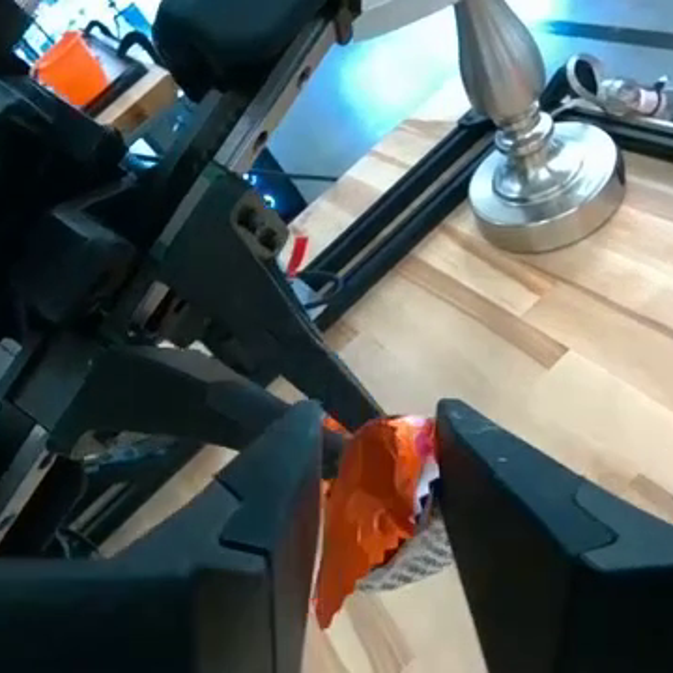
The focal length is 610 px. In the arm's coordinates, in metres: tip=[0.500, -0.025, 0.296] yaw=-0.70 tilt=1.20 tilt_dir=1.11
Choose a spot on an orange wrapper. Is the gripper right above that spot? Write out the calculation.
Orange wrapper: at (369, 524)
Where the gripper would land: (392, 435)
Error right in the picture ≈ -0.006 m
Error up in the picture ≈ -0.014 m
Picture right, in the arm's axes = (cos(yaw), sin(yaw)) = (cos(-0.70), sin(-0.70)) = (0.765, -0.644)
Picture up, in the arm's axes = (-sin(yaw), cos(yaw)) = (0.644, 0.765)
Move = error right × picture right + error up × picture up = -0.006 × (0.765, -0.644) + (-0.014) × (0.644, 0.765) = (-0.014, -0.007) m
New position = tip + move = (0.500, -0.025) + (-0.014, -0.007) = (0.486, -0.032) m
Length of the move = √((-0.014)² + (-0.007)²) = 0.016 m
Lined up (within 0.02 m)? 0.016 < 0.02, so yes
